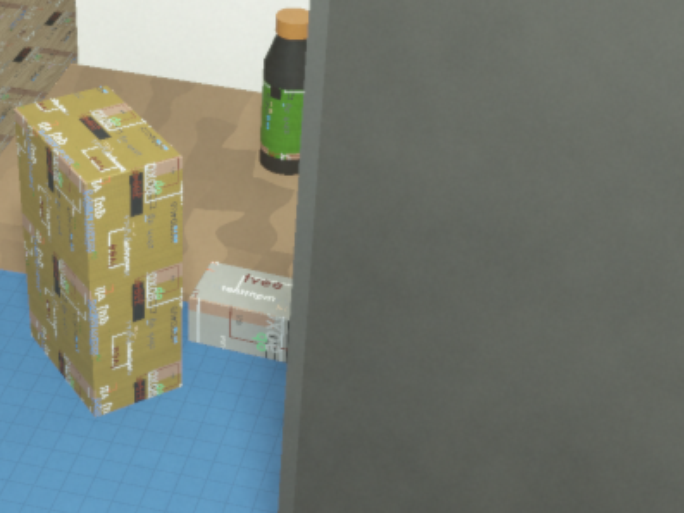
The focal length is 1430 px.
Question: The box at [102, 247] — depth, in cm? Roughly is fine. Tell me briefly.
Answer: Around 84 cm.

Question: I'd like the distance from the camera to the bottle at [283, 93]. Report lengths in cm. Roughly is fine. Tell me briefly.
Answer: 112 cm.

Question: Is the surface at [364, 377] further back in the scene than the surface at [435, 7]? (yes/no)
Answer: yes

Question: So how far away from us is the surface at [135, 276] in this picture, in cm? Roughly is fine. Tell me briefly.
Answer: That's 86 cm.

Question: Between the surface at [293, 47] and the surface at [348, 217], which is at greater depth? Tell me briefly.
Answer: The surface at [293, 47], I'd say.

